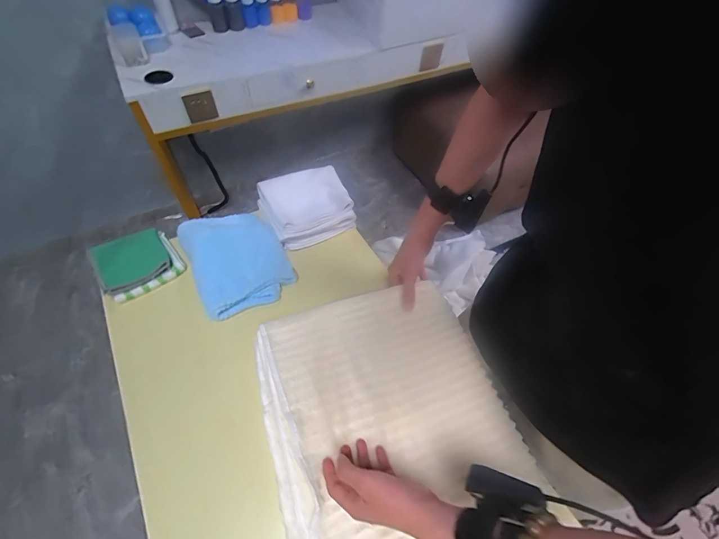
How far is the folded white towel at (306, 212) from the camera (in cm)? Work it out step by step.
Edges: (262, 216), (348, 192)
True size ≈ 19.1 cm
Size in pixels = √((348 - 262)² + (216 - 192)²) = 89 px
Focal length ≈ 350 px
Distance from the camera = focal length · true size / size in pixels = 350 · 19.1 / 89 = 75.1 cm
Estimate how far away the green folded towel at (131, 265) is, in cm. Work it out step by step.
Edges: (97, 279), (174, 248)
True size ≈ 15.9 cm
Size in pixels = √((174 - 97)² + (279 - 248)²) = 83 px
Distance from the camera = focal length · true size / size in pixels = 350 · 15.9 / 83 = 67.0 cm
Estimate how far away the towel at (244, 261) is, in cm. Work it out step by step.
Edges: (192, 219), (229, 317)
True size ≈ 20.6 cm
Size in pixels = √((229 - 192)² + (317 - 219)²) = 105 px
Distance from the camera = focal length · true size / size in pixels = 350 · 20.6 / 105 = 68.7 cm
